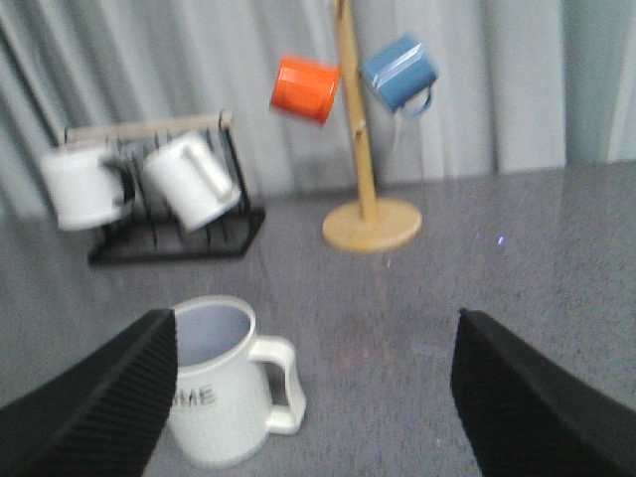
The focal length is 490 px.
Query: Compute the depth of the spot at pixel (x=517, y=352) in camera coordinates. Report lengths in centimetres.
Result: The camera is separated from the spot at pixel (x=517, y=352) by 9.3 centimetres.
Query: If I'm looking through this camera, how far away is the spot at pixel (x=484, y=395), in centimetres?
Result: Looking through the camera, the spot at pixel (x=484, y=395) is about 10.0 centimetres away.
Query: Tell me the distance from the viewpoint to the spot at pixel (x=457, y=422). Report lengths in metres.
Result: The spot at pixel (x=457, y=422) appears at a camera distance of 0.362 metres.
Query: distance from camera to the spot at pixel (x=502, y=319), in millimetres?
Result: From where the picture was taken, the spot at pixel (x=502, y=319) is about 452 millimetres away.
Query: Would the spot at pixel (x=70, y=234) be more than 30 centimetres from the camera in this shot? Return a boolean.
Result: True
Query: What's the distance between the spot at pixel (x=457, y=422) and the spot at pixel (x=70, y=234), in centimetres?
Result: As the crow flies, the spot at pixel (x=457, y=422) to the spot at pixel (x=70, y=234) is 64.0 centimetres.
